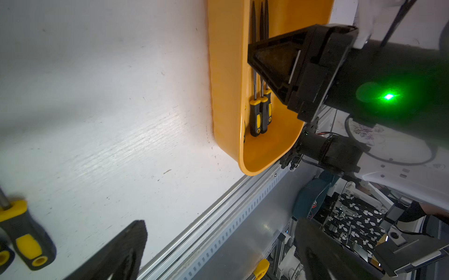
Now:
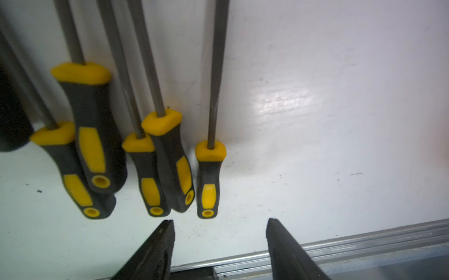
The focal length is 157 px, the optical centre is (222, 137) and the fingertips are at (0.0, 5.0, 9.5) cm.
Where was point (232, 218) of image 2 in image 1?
[90, 252]
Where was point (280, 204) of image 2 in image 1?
[127, 216]
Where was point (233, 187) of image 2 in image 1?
[69, 226]
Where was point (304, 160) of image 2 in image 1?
[118, 180]
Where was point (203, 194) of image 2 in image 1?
[20, 247]
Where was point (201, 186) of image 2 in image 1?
[14, 242]
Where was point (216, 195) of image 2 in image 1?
[40, 241]
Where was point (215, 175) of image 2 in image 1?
[24, 226]
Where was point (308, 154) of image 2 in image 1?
[117, 175]
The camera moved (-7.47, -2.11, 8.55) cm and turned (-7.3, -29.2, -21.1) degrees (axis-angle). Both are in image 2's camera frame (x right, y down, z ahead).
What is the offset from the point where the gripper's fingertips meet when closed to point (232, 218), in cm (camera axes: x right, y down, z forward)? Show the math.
Same point in image 1: (90, 252)
Lens distortion: small
Corrected for the turn = (90, 252) rotated by (7.3, 29.2, 21.1) degrees = (176, 175)
Shift in x = 176 - 232 = -56 px
Pixels from centre = 176 - 222 = -46 px
Depth = (focal length * move right - pixels from centre * move ahead) / shift = (157 * (-7.47) - (-46) * 8.55) / (-56) = (-1172.79 - (-393.3)) / (-56) = -779.49 / (-56) = 13.9 cm
Right of the camera: about 1.0 cm
Down from the camera: about 6.7 cm
Offset = (right, down, depth) - fingertips = (1.0, 6.7, 13.9) - (0.0, 5.0, 9.5) = (1.0, 1.7, 4.4) cm
Is that point where the fingertips would close? no
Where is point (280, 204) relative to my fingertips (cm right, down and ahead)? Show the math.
Same point in image 1: (127, 216)
Lens distortion: small
Corrected for the turn = (127, 216) rotated by (7.3, 29.2, 21.1) degrees = (203, 164)
Shift in x = 203 - 280 = -77 px
Pixels from centre = 203 - 222 = -19 px
Depth = (focal length * move right - pixels from centre * move ahead) / shift = (157 * (-7.47) - (-19) * 8.55) / (-77) = (-1172.79 - (-162.45)) / (-77) = -1010.34 / (-77) = 13.1 cm
Right of the camera: about 4.9 cm
Down from the camera: about 5.2 cm
Offset = (right, down, depth) - fingertips = (4.9, 5.2, 13.1) - (0.0, 5.0, 9.5) = (4.9, 0.2, 3.6) cm
Is that point where the fingertips would close? no
